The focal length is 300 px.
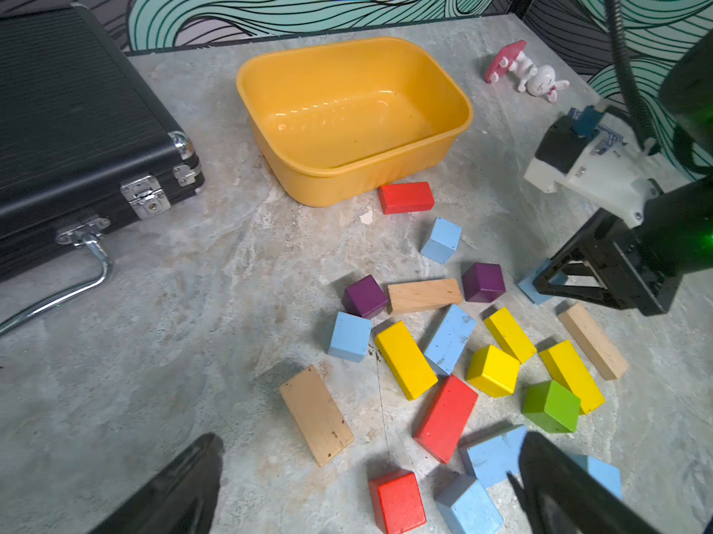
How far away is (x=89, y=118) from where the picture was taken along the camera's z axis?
254 millimetres

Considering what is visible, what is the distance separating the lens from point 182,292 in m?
0.269

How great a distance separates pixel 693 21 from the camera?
472mm

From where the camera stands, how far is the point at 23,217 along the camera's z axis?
218 mm

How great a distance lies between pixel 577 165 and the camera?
0.226m

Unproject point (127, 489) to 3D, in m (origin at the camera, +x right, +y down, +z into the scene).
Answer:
(-0.154, 0.140, 0.207)

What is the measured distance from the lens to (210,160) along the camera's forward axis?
1.094 ft

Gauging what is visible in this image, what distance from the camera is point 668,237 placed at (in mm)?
196

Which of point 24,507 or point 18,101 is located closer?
point 24,507

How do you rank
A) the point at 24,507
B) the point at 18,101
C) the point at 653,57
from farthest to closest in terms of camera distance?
the point at 653,57 → the point at 18,101 → the point at 24,507

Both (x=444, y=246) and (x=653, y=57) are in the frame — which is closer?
(x=444, y=246)

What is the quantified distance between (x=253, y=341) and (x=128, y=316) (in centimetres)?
10.1

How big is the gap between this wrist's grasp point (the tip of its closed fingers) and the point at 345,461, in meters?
0.165

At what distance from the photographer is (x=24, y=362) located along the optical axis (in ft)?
0.751

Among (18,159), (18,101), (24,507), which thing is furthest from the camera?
(18,101)

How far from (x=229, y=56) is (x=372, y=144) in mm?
226

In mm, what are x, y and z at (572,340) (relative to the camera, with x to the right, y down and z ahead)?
(235, 74, 312)

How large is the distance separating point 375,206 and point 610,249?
0.218m

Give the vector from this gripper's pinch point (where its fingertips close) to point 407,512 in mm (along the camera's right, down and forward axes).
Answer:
(30, 104, 105)

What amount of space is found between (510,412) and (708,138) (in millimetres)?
228

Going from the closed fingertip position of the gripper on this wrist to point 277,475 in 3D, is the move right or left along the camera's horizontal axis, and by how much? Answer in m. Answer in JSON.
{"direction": "left", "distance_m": 0.062}

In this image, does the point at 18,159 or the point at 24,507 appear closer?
the point at 24,507

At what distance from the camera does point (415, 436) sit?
240 mm

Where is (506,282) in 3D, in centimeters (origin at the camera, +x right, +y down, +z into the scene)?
(17.1, 1.7, 33.1)

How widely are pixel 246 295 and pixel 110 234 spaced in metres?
0.131

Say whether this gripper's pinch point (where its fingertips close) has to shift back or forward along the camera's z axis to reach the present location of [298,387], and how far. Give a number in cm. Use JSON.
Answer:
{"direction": "forward", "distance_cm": 12.8}

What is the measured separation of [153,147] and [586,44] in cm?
79.5
